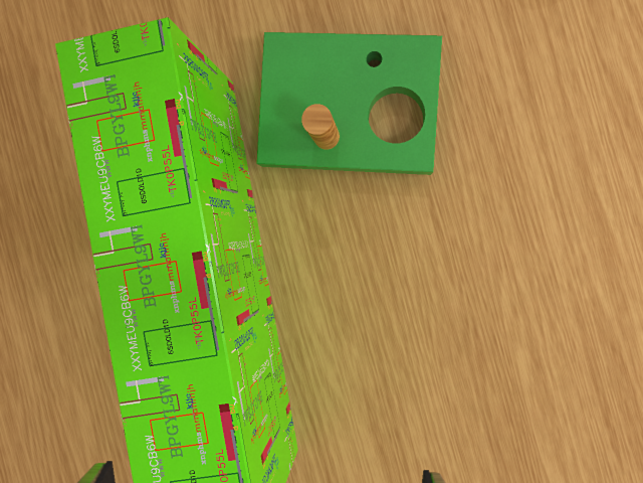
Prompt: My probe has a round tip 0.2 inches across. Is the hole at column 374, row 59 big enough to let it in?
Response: yes

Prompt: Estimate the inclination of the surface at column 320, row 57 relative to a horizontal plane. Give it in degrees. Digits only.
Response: 0

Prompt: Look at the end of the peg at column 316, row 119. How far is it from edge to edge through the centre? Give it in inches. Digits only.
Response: 0.5

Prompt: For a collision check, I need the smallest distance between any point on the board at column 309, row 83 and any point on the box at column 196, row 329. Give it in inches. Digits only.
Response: 0.3

